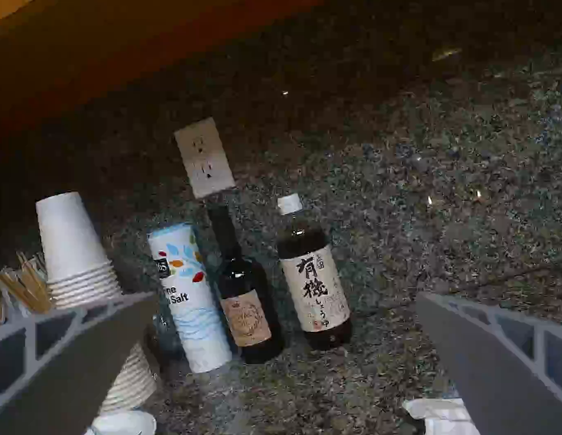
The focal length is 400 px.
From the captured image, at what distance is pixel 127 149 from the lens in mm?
629

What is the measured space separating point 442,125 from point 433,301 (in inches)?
19.43

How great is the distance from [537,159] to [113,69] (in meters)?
0.62

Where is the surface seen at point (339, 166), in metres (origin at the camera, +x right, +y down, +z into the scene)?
(0.086, -0.071, 0.569)

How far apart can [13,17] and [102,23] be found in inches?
4.14

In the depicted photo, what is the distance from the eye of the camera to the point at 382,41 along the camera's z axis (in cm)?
53.2

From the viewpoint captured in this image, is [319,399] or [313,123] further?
[313,123]

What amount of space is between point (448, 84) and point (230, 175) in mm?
338

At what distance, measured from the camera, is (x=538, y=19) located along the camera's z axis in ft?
1.60

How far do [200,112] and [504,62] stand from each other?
44.0 cm

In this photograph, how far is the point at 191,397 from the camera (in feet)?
1.64

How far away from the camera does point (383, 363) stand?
0.44 meters

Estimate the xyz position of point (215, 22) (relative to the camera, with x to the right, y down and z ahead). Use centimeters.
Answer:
(-9.0, -26.9, 52.7)

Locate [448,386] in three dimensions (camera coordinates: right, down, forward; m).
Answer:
(0.154, 0.157, 0.361)

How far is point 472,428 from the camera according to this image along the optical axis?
0.28m

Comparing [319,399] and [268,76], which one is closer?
[319,399]

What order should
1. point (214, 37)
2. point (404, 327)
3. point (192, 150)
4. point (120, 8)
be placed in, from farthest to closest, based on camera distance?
point (192, 150) > point (214, 37) > point (404, 327) > point (120, 8)

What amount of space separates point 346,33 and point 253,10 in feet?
0.44

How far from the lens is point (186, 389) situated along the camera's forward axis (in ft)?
1.72

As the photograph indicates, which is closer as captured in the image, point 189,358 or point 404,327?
point 404,327

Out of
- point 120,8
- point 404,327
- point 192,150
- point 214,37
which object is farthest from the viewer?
point 192,150

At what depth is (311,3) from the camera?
1.749ft

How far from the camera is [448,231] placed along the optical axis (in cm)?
55.3
